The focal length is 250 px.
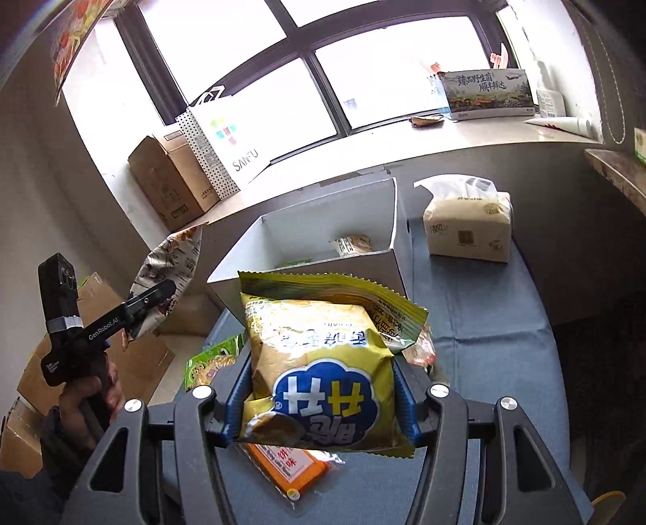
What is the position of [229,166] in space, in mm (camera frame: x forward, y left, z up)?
(827, 334, 427)

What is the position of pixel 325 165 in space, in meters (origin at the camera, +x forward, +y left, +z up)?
(0.596, -0.018, 0.295)

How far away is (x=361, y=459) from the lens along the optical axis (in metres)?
0.20

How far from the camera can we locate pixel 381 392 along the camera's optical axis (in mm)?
80

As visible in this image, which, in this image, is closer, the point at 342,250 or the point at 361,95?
the point at 342,250

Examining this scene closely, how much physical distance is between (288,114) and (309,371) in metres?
1.13

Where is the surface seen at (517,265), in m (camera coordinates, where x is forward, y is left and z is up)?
(0.280, -0.295, 0.022)

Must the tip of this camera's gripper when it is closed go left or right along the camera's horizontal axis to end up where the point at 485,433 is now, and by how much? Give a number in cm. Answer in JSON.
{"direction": "right", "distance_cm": 5.5}

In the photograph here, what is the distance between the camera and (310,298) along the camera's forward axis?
0.419 ft

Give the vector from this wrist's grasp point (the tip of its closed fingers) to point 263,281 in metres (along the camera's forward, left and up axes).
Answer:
(0.002, 0.031, 0.035)

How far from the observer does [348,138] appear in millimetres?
830

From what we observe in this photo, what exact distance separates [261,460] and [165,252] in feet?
0.83

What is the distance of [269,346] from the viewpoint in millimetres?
92

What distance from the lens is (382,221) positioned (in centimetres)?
43.0

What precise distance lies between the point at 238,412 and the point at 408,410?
57 millimetres

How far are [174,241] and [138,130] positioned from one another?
1042mm

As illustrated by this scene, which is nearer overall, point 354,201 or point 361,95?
point 354,201

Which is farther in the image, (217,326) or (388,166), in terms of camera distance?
(217,326)

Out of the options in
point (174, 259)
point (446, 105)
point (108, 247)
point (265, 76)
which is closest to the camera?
point (174, 259)

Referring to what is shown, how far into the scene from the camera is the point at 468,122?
48.3cm

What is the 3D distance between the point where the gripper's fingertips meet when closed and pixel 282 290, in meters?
0.04

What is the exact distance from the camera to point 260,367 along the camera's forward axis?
86 mm

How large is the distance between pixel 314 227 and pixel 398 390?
429 mm

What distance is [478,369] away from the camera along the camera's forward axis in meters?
0.21

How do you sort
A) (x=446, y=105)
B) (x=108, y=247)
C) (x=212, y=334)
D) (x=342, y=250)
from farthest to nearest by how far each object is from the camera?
(x=108, y=247), (x=446, y=105), (x=212, y=334), (x=342, y=250)

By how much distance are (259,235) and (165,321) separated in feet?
2.84

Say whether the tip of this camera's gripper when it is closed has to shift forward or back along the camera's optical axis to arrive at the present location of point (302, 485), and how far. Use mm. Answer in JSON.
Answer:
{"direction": "forward", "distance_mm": 57}
